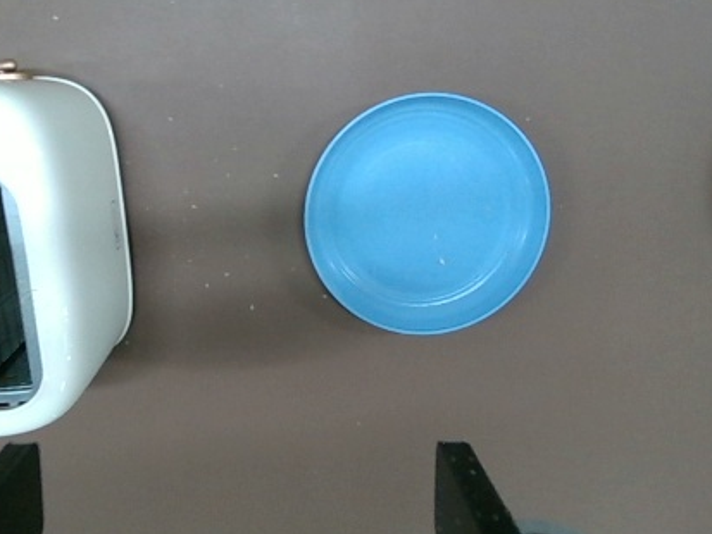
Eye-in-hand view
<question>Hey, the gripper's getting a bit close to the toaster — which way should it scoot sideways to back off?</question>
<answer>Right.</answer>
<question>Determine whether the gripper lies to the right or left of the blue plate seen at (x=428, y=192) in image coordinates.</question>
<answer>Left.</answer>
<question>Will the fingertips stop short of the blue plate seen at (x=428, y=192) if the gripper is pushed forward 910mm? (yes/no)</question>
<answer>No.</answer>
